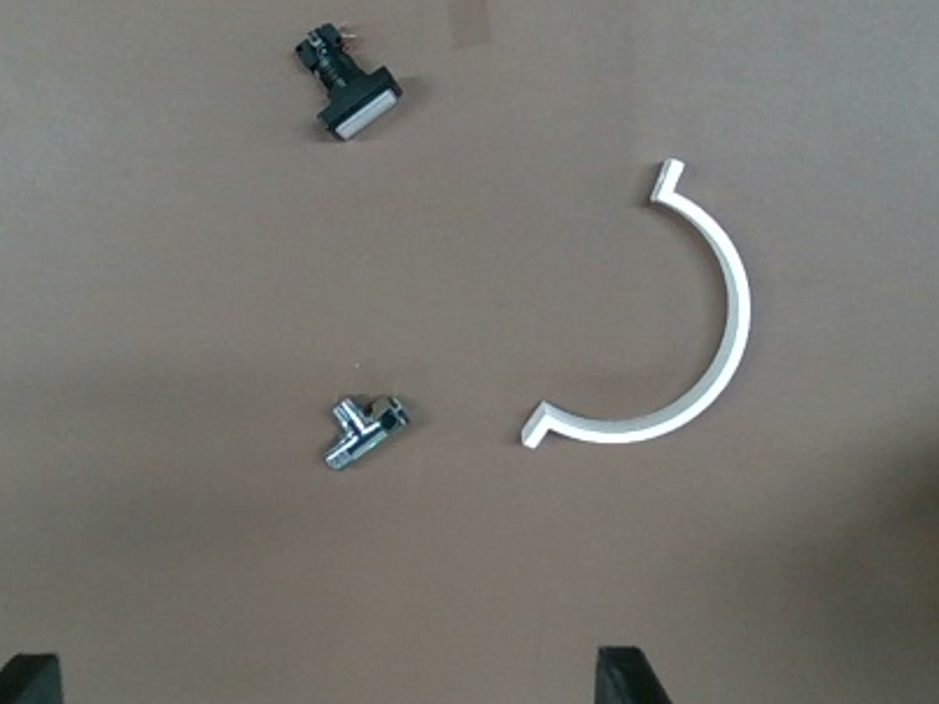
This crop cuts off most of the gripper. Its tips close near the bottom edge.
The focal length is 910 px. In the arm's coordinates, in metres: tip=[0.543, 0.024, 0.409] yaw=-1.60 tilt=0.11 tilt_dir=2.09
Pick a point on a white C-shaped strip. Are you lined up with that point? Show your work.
White C-shaped strip: pixel (676, 413)
Going straight down, the gripper lands at: (439, 330)
Gap right in the image ≈ 0.145 m
Gap up in the image ≈ -0.050 m
Image right, in the arm's axes = (cos(yaw), sin(yaw)) = (cos(-1.60), sin(-1.60)) = (-0.029, -1.000)
Image up, in the arm's axes = (-sin(yaw), cos(yaw)) = (1.000, -0.029)
Move = gap right × image right + gap up × image up = 0.145 × (-0.029, -1.000) + (-0.050) × (1.000, -0.029) = (-0.054, -0.144) m
Target = tip + move = (0.543, 0.024) + (-0.054, -0.144) = (0.489, -0.120) m
Length of the move = √((-0.054)² + (-0.144)²) = 0.154 m
Lined up (within 0.02 m)? 0.154 ≥ 0.02, so no
